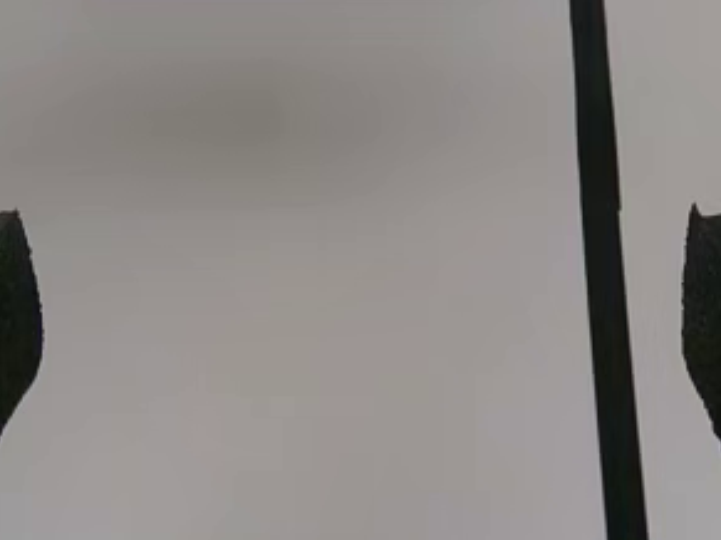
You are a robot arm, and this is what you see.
> Give me the range from the camera to the spot at (697, 80).
A: 49 centimeters
B: 35 centimeters
A
> Does the spot at (92, 338) fall at a range of less than 80 centimeters from the camera?
A: Yes
B: No
A
> How far away from the viewer does the spot at (390, 33) sit?
A: 468 centimeters
B: 105 centimeters
C: 222 centimeters
D: 50 centimeters
D
> Compute the depth of the spot at (189, 298) in camera coordinates.
A: 23 centimeters
B: 45 centimeters
B
> What's the range from the camera to the spot at (699, 439)?
A: 42 centimeters
B: 20 centimeters
C: 10 centimeters
D: 5 centimeters
A
> Find out if the spot at (100, 219) is farther than 100 centimeters from the camera
A: No
B: Yes
A
